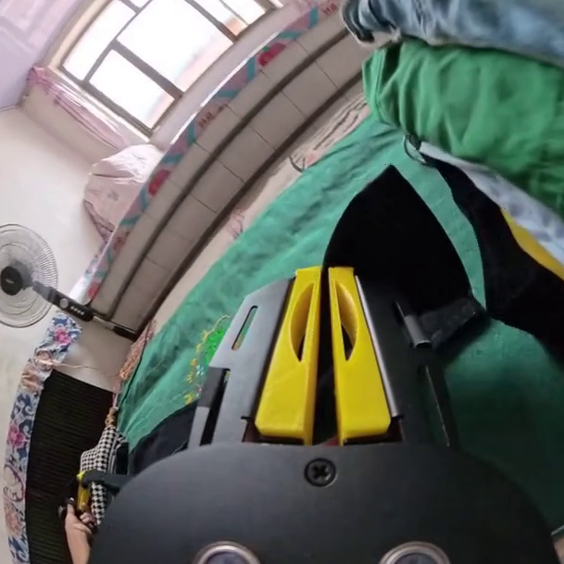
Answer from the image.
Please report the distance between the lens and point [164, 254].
1.783m
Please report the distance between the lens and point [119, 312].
1.967m
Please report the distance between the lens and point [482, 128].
0.097m
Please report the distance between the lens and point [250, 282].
0.720m
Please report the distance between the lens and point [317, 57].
1.206m
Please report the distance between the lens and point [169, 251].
1.776m
